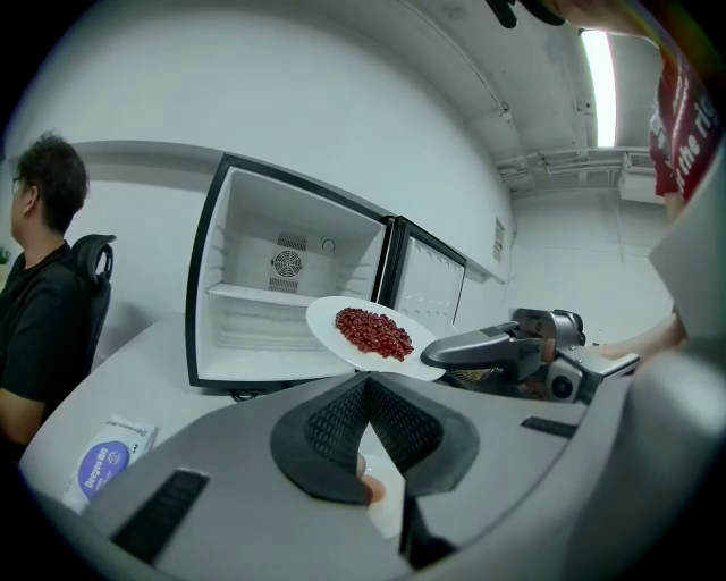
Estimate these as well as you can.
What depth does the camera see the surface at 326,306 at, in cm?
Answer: about 17.7 cm
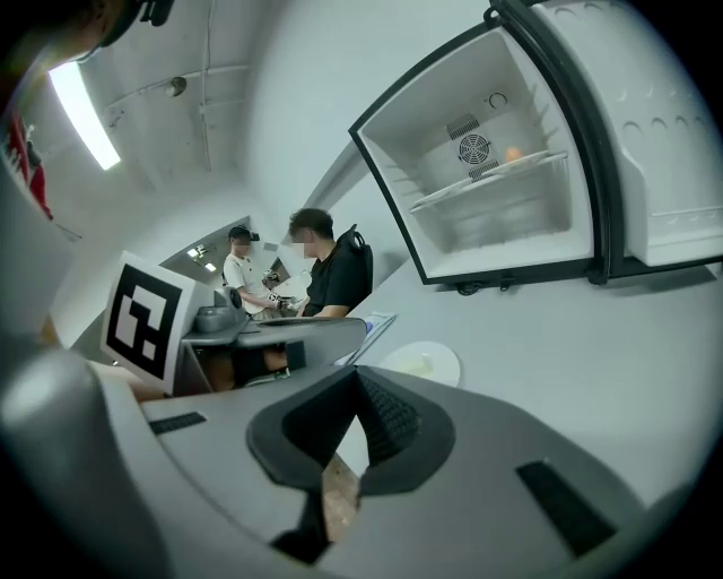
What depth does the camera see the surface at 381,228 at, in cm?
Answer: about 121.1 cm
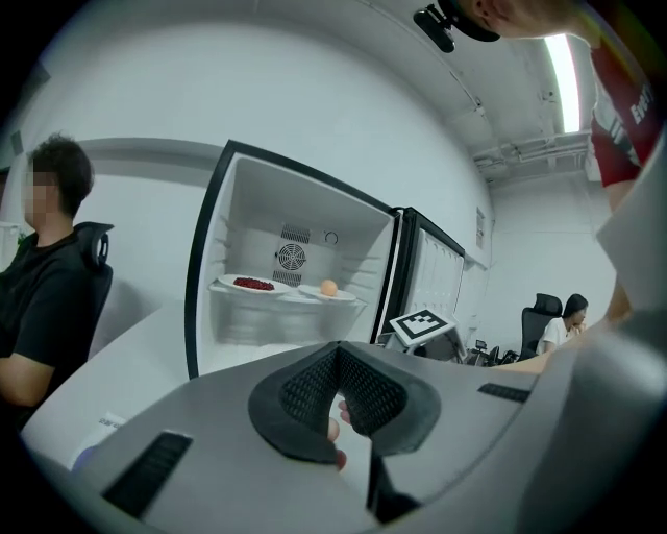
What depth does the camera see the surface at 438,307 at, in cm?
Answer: about 47.4 cm
